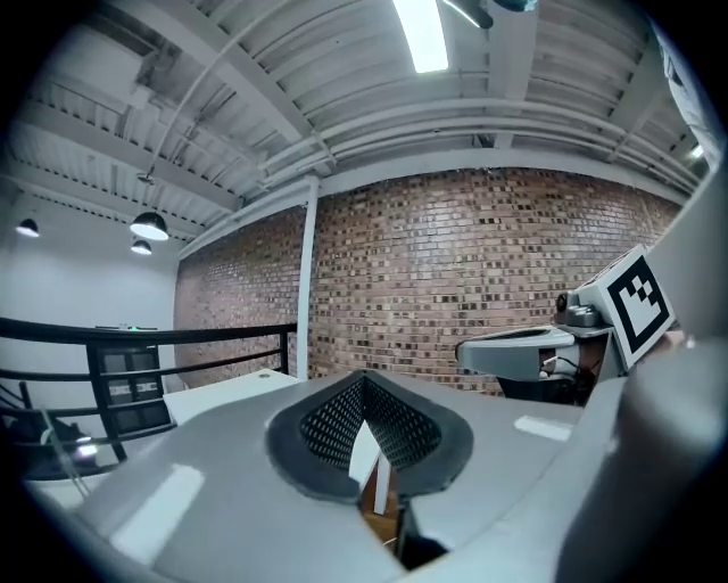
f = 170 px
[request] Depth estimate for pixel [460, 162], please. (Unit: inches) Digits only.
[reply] 49
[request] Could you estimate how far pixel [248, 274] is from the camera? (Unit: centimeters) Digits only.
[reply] 207
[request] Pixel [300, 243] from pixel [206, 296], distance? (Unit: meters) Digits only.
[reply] 2.48
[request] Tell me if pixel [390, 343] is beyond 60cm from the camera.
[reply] yep
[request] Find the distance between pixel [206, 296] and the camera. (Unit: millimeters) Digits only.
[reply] 2552
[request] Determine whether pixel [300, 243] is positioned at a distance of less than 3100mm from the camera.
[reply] yep
